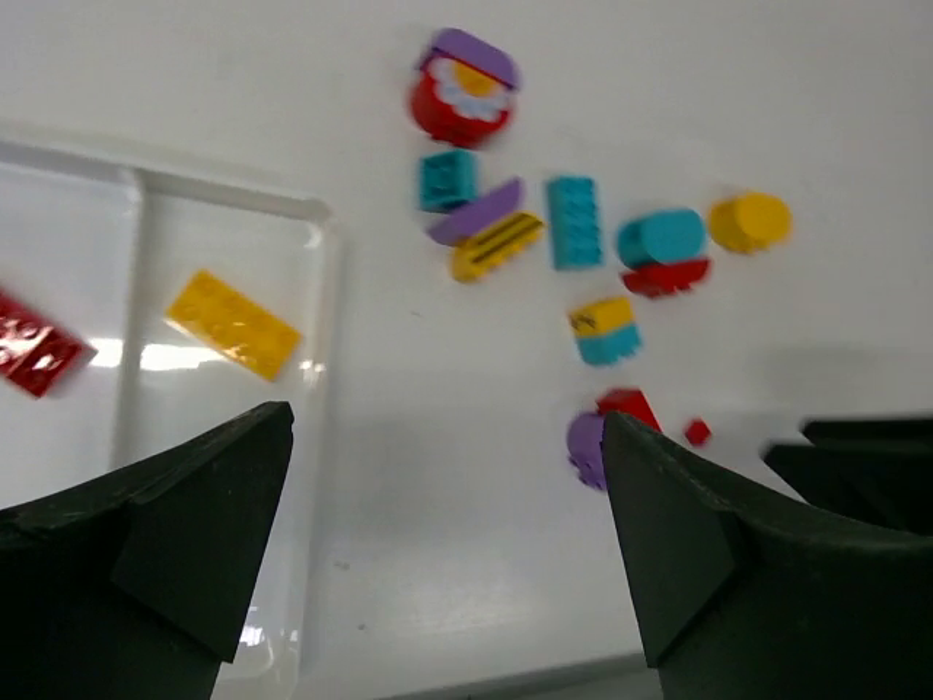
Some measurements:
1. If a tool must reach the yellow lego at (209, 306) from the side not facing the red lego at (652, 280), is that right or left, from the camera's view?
Left.
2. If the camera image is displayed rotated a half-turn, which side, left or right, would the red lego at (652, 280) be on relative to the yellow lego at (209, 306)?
Left.
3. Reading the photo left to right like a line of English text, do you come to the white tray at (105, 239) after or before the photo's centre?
Before.
